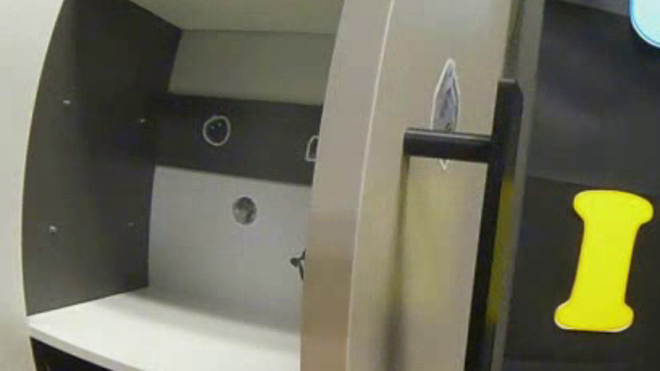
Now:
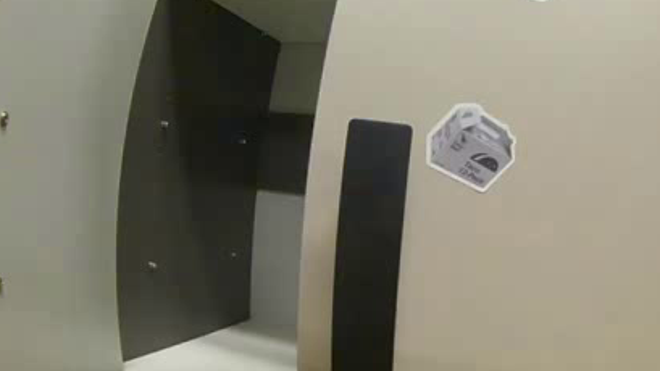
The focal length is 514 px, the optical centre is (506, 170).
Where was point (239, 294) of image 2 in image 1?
[137, 261]
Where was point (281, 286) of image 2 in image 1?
[181, 256]
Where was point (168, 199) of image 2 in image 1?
[69, 170]
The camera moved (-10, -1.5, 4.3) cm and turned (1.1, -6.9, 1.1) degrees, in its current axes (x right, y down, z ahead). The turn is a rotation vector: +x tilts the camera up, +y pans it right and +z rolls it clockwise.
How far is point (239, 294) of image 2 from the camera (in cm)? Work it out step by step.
In image 1: (137, 261)
Lens distortion: too large to triangulate
Depth by eye ≈ 58.5 cm
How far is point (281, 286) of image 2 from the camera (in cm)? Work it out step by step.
In image 1: (181, 256)
Lens distortion: too large to triangulate
Depth by eye ≈ 61.1 cm
